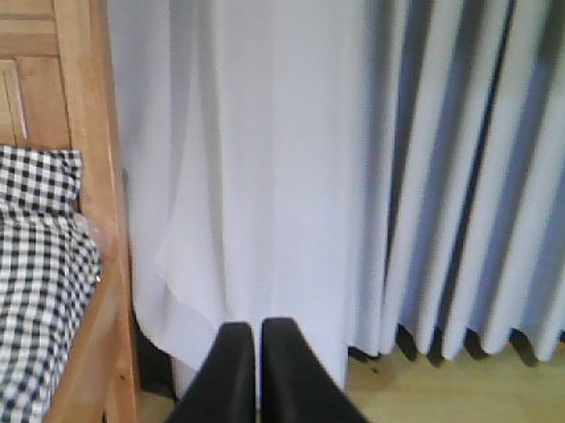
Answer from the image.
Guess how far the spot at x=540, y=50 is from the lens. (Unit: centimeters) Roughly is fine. 122
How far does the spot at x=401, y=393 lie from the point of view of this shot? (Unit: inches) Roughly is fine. 56
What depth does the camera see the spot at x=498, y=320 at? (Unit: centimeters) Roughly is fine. 145
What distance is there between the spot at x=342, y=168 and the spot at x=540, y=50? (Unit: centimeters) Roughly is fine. 44
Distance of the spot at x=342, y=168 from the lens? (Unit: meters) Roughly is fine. 1.12
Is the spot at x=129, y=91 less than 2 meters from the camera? Yes
